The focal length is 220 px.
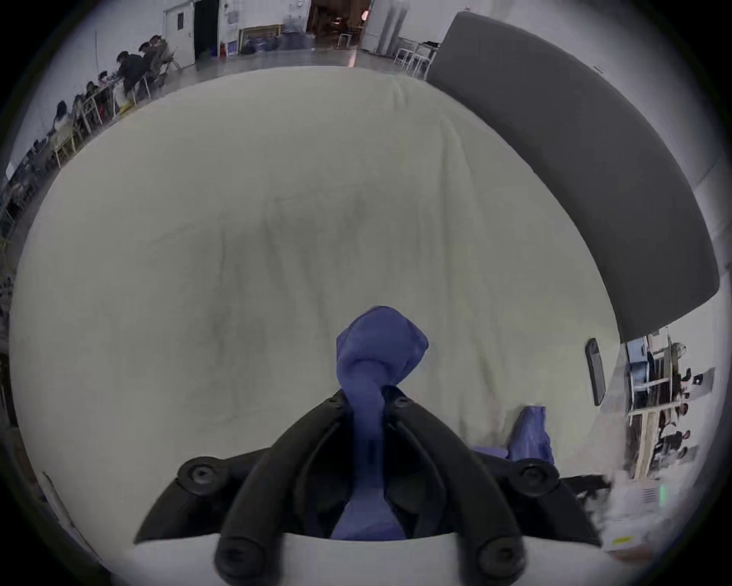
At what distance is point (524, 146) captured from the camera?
1.758 feet

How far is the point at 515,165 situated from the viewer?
0.51 meters

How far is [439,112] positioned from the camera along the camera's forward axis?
0.52 meters

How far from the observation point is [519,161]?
0.54 meters

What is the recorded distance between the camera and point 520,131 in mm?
513

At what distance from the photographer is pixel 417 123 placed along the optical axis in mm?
433

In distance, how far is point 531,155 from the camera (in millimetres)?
528

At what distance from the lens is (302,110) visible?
36.5 centimetres

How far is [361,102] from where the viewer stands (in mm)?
421
